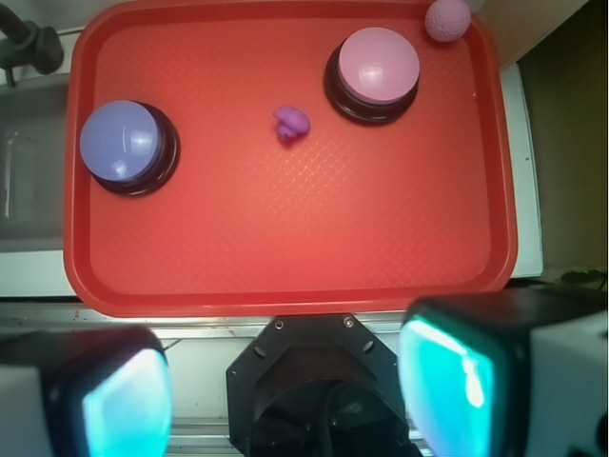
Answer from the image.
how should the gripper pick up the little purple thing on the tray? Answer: Close the fingers gently around its sides from above, since it's small and irregularly shaped.
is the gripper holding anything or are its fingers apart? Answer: fingers apart, holding nothing
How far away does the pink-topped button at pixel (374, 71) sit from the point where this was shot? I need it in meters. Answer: Somewhere near 0.267 m.
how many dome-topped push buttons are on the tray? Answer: two
